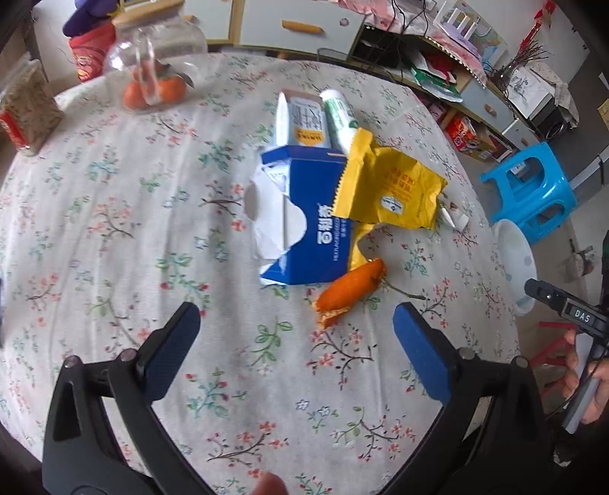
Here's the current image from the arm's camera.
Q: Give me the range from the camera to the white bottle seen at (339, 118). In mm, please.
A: 218mm
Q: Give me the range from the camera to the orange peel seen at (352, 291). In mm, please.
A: 157mm
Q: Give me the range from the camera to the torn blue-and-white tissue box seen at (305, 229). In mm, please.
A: 162mm
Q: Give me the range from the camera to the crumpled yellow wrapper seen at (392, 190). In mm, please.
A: 187mm
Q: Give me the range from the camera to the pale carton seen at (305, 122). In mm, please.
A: 200mm
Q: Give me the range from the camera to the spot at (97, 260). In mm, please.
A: 138mm
